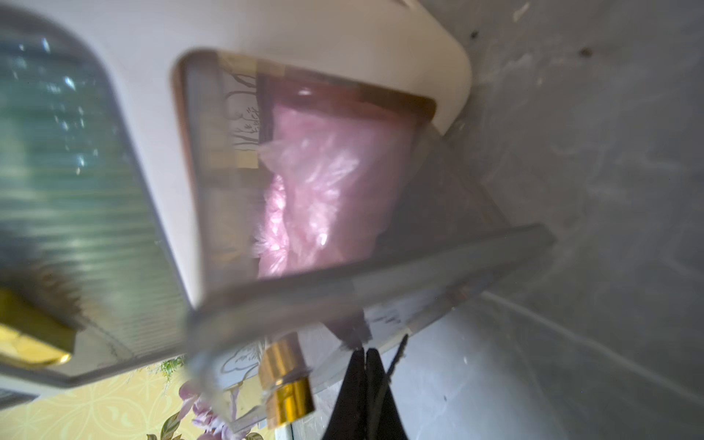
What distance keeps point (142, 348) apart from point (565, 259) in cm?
20.0

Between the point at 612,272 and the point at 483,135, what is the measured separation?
0.158 ft

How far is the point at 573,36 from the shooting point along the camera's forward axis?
60 millimetres

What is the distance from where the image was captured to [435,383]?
4.48 inches

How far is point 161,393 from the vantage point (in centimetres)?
58.9

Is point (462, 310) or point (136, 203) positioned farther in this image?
point (462, 310)

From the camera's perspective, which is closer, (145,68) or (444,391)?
(145,68)

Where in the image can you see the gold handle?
[290,384]

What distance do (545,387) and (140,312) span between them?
0.164 m

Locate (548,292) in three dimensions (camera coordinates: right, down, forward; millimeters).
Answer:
(54, 19, 71)

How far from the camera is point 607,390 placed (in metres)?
0.062

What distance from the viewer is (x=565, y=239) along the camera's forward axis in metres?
0.066

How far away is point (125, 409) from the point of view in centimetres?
55.7

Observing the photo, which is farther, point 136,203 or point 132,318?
point 132,318

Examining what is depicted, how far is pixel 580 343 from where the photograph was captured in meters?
0.066

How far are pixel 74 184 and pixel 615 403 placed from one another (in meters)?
0.147

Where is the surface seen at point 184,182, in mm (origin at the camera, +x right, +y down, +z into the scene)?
(-44, -9, 62)

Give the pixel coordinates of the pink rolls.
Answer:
(327, 183)

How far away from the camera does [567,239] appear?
6.6cm
